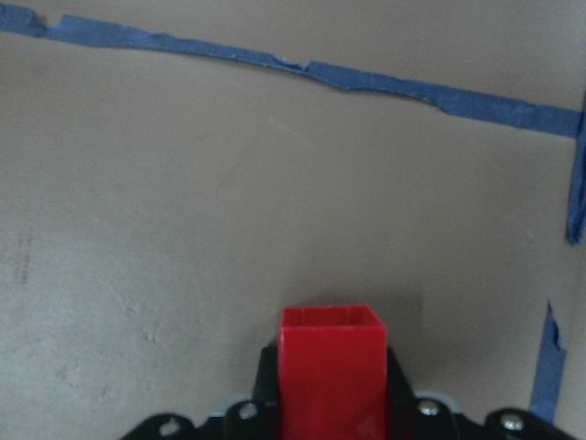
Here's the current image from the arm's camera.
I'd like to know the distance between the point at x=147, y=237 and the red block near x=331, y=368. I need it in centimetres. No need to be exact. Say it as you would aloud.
eight centimetres
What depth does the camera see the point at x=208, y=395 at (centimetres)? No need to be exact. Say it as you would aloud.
sixteen centimetres
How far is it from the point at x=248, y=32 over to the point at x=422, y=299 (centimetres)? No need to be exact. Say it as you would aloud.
twelve centimetres
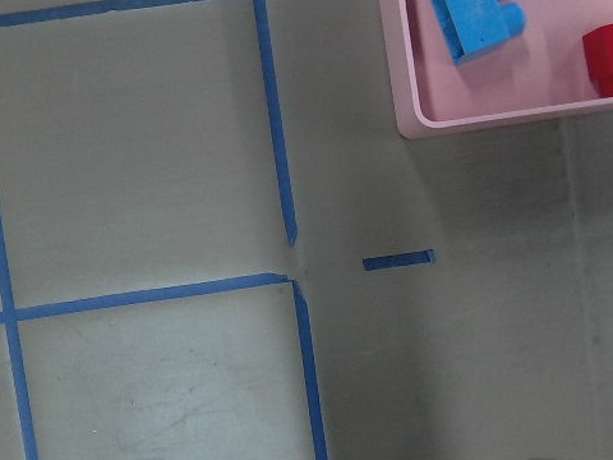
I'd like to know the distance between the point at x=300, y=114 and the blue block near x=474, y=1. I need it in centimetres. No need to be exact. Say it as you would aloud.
sixteen centimetres
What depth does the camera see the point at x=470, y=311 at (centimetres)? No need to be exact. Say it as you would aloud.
fifty centimetres
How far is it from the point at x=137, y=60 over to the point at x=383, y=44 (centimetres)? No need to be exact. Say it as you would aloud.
twenty centimetres
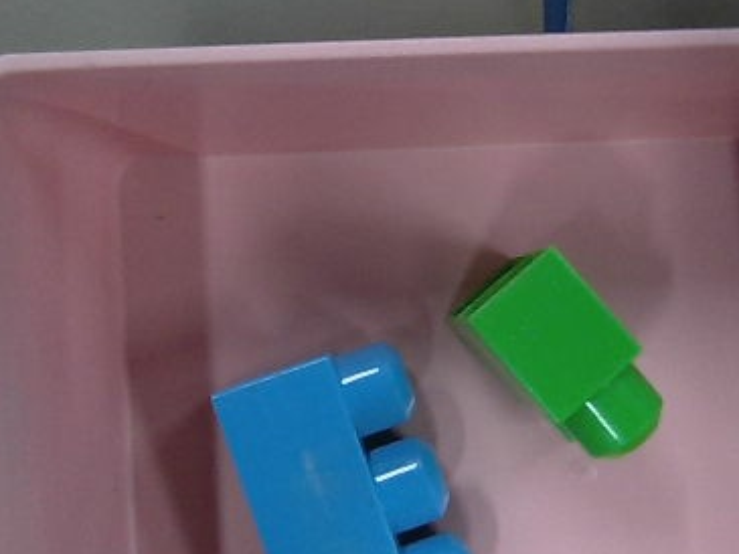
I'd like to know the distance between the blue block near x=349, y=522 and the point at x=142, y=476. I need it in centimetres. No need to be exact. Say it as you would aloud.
eight centimetres
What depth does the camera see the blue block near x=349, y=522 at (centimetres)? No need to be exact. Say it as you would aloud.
twenty-eight centimetres
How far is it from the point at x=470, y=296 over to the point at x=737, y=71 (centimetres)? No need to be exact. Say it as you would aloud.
twelve centimetres
